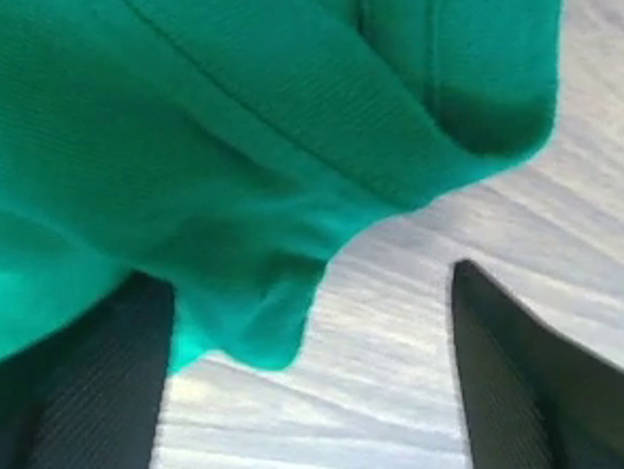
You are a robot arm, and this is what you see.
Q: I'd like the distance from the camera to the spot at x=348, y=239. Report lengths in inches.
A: 6 in
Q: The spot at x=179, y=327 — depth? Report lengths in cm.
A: 15 cm
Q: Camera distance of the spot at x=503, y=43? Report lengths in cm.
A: 11 cm
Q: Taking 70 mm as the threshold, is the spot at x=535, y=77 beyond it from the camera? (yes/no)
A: yes
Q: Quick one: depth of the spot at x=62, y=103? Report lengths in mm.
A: 109 mm
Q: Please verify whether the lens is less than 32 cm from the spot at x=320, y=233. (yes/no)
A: yes
